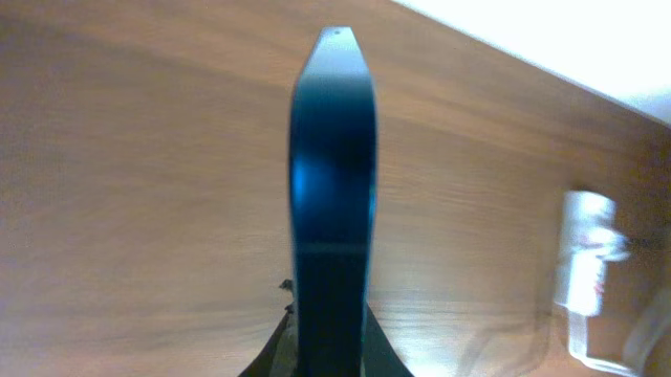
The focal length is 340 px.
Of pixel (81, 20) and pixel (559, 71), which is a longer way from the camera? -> Pixel (559, 71).
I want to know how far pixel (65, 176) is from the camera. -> 28.9 centimetres.
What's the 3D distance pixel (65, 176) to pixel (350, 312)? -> 33.0 centimetres.
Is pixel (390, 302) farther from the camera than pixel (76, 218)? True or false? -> True.
